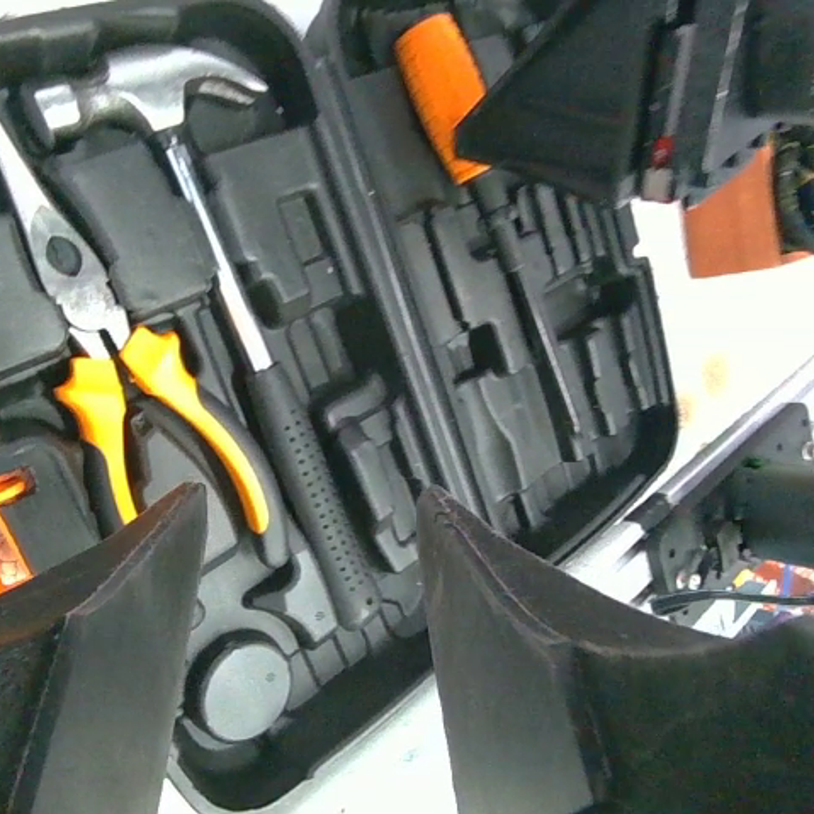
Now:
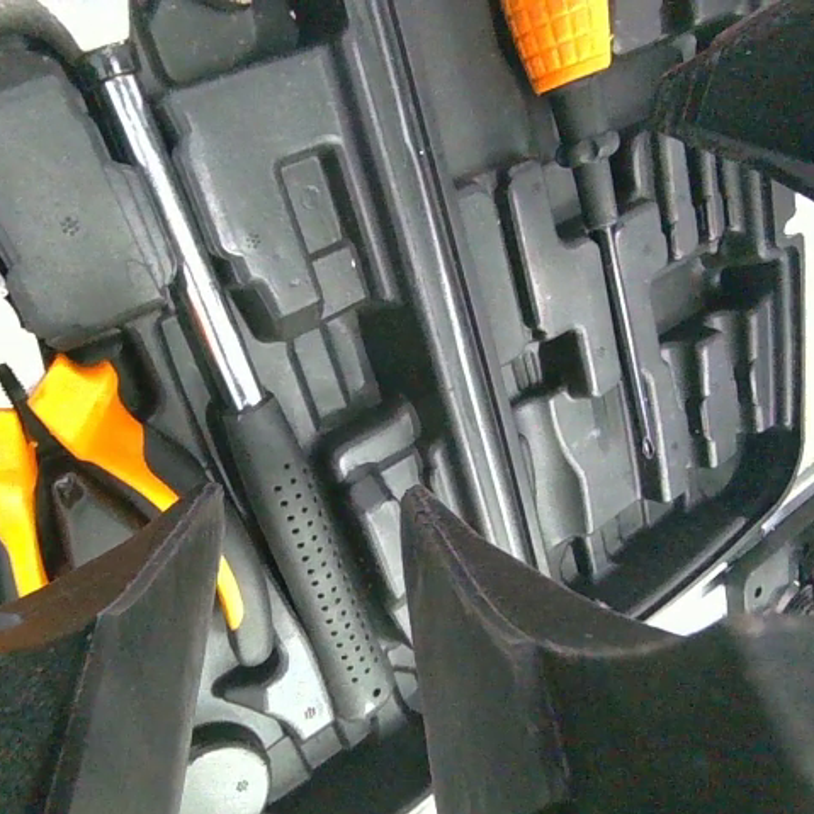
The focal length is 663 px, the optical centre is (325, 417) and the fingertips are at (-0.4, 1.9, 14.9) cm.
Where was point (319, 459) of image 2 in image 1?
[314, 412]
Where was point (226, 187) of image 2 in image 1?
[246, 214]
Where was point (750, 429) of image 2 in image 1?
[637, 407]
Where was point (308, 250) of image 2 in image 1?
[300, 259]
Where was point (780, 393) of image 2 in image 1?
[656, 377]
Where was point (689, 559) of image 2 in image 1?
[601, 510]
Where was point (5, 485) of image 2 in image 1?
[104, 411]
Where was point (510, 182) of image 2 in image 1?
[433, 217]
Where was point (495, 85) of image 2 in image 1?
[417, 153]
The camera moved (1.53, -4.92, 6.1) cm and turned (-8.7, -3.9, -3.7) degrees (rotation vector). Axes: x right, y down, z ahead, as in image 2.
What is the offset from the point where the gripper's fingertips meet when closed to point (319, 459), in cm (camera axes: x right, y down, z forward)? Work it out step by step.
Same point in image 1: (314, 412)
Lens distortion: small
Without the rotation = (314, 412) rotated by (8.7, 3.9, 3.7) degrees = (363, 311)
Parallax in y = 311 - 459 = -148 px
Pixels from centre = 311 - 417 = -106 px
Depth = (focal length * move down - pixels from centre * move ahead) / parallax = (663 * (-4.92) - (-106) * 6.1) / (-148) = (-3261.96 - (-646.6)) / (-148) = -2615.36 / (-148) = 17.7 cm
Right of the camera = (x - centre x) * depth / focal length = (319 - 325) * 17.7 / 663 = -0.2 cm
Down from the camera = (y - centre y) * depth / focal length = (459 - 417) * 17.7 / 663 = 1.1 cm
Offset = (right, down, depth) - fingertips = (-0.2, 1.1, 17.7) - (-0.4, 1.9, 14.9) = (0.2, -0.8, 2.8) cm
If I closed now, would that point be between the fingertips? no
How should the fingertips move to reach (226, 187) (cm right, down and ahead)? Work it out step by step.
Same point in image 1: (246, 214)
Lens distortion: small
Without the rotation = (246, 214) rotated by (8.7, 3.9, 3.7) degrees = (305, 95)
Parallax in y = 95 - 187 = -92 px
Pixels from centre = 95 - 417 = -322 px
Depth = (focal length * move down - pixels from centre * move ahead) / parallax = (663 * (-4.92) - (-322) * 6.1) / (-92) = (-3261.96 - (-1964.2)) / (-92) = -1297.76 / (-92) = 14.1 cm
Right of the camera = (x - centre x) * depth / focal length = (226 - 325) * 14.1 / 663 = -2.1 cm
Down from the camera = (y - centre y) * depth / focal length = (187 - 417) * 14.1 / 663 = -4.9 cm
Offset = (right, down, depth) - fingertips = (-2.1, -4.9, 14.1) - (-0.4, 1.9, 14.9) = (-1.7, -6.8, -0.8) cm
If I closed now, would that point be between the fingertips? no
